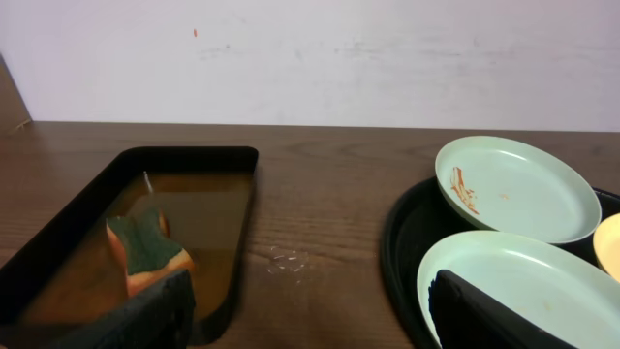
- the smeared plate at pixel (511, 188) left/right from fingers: right: 10 inches
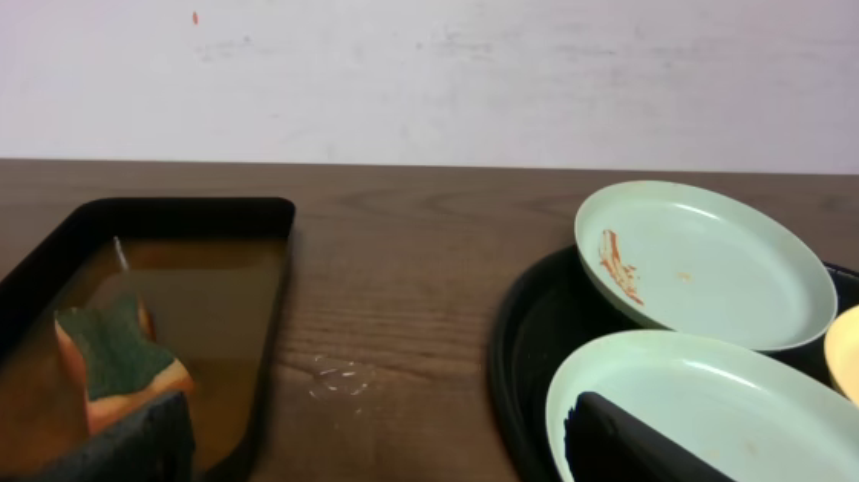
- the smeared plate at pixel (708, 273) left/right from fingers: right: 10 inches
